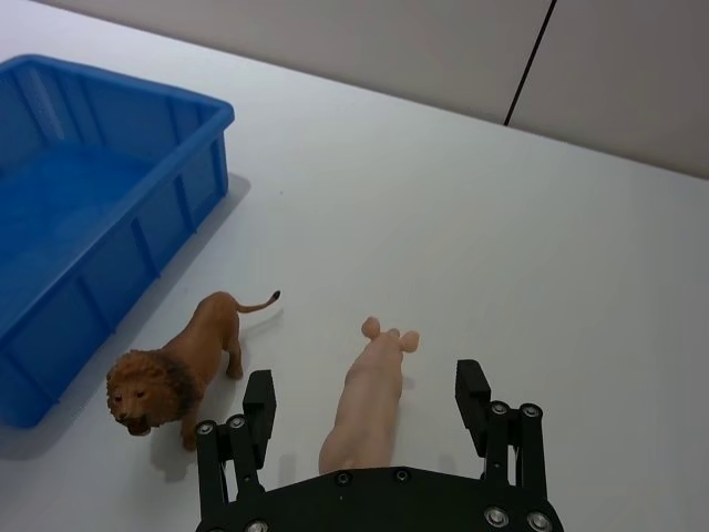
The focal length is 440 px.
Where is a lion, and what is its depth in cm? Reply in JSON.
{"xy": [177, 365], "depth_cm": 18.7}
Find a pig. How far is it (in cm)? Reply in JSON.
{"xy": [372, 399], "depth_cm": 21.4}
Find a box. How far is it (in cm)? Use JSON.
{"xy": [166, 96], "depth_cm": 32.3}
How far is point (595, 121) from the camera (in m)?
0.466
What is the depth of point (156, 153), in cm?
36.3
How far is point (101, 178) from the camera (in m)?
0.351
